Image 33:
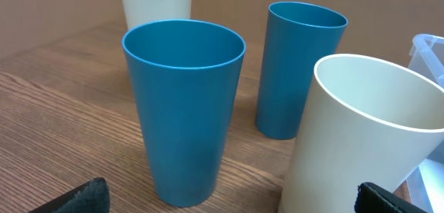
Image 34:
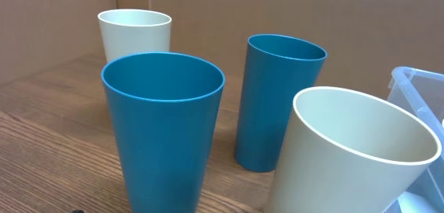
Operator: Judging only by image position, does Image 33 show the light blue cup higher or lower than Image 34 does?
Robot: Higher.
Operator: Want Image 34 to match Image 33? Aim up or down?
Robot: Down.
